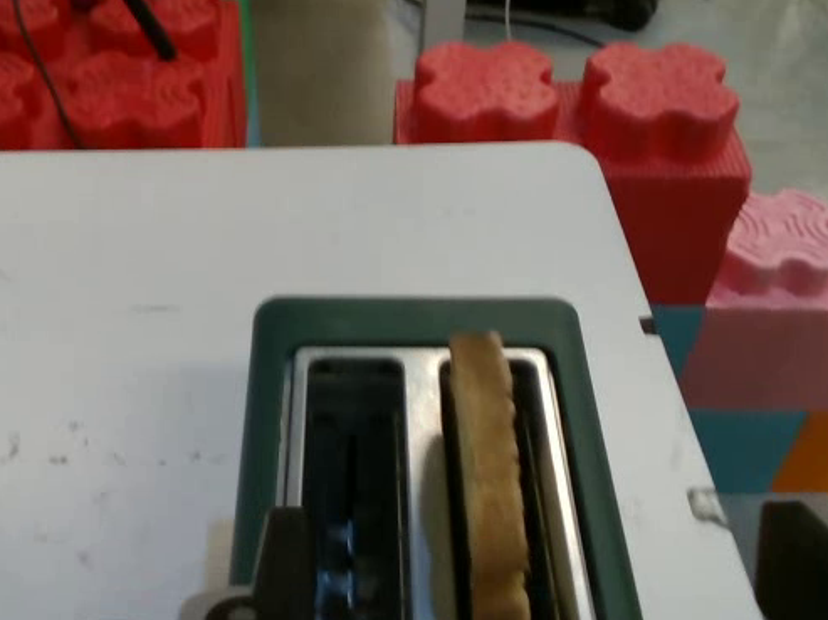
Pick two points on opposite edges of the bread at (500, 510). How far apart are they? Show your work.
True size ≈ 1.6 cm
Edges: (466, 514), (521, 509)
Apparent size = √((521 - 466)² + (514 - 509)²) = 55 px
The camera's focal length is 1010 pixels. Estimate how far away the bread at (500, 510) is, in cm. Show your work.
Distance = focal length × true size / apparent size = 1010 × 1.6 / 55 = 29.4 cm
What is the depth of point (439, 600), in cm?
30.9
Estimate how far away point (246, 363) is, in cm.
60.7
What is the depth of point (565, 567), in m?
0.320
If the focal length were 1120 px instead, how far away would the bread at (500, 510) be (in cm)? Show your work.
Distance = focal length × true size / apparent size = 1120 × 1.6 / 55 = 32.6 cm
